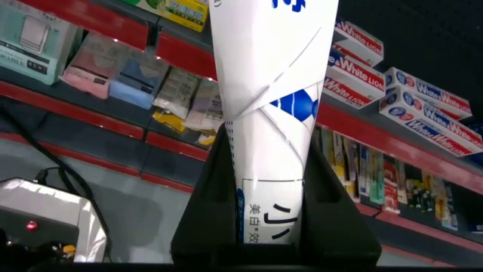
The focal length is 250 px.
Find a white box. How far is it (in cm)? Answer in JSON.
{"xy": [352, 74], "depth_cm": 36.0}
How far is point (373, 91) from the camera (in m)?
0.375
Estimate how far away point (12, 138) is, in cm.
93.6
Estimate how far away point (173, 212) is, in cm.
111.8
